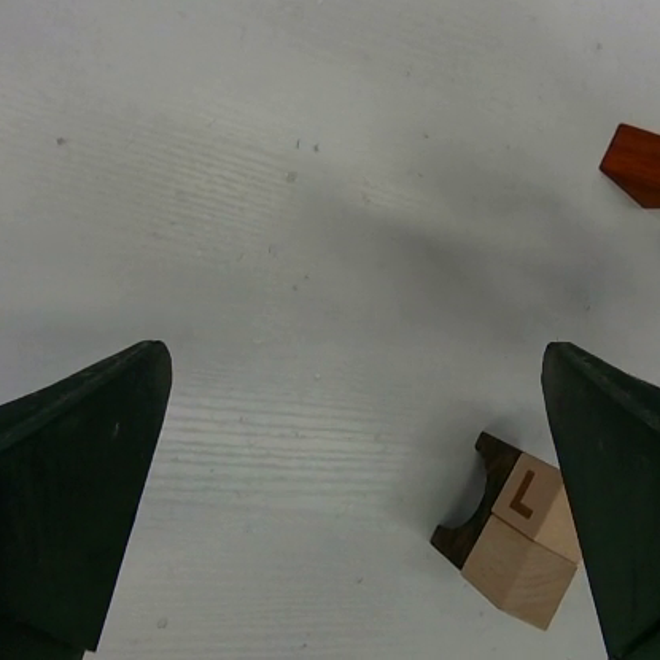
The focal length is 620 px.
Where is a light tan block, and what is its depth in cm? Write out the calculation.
Location: (524, 579)
Edge pixels: (473, 548), (562, 599)
Apparent size = √((562 - 473)² + (599 - 548)²) = 103 px
True size ≈ 4.1 cm
Distance from the camera = focal length · true size / apparent size = 620 · 4.1 / 103 = 24.7 cm
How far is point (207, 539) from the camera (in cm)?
25.0
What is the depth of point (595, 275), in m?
0.333
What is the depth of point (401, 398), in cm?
28.4
